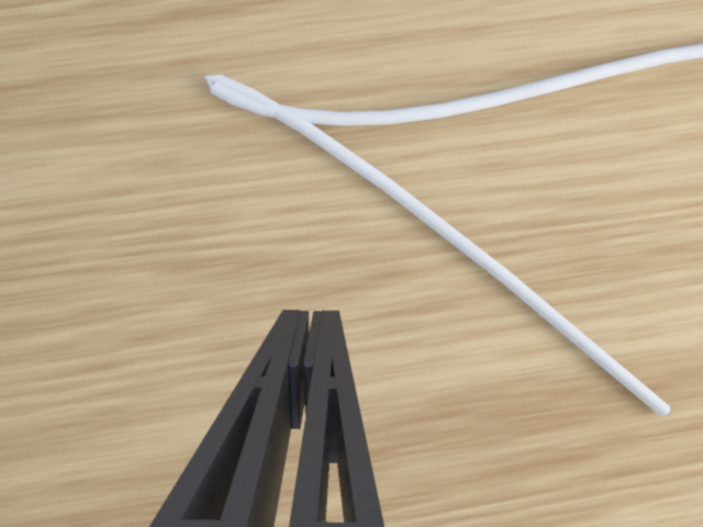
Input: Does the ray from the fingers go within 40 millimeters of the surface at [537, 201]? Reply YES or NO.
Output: NO.
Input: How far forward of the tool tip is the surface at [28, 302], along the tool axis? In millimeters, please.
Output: Roughly 62 millimeters.
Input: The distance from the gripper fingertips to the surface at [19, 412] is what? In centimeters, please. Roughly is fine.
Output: It measures 14 centimeters.
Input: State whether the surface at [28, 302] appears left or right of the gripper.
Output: Pretty sure it's left.
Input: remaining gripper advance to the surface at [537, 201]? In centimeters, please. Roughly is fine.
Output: It's 9 centimeters.
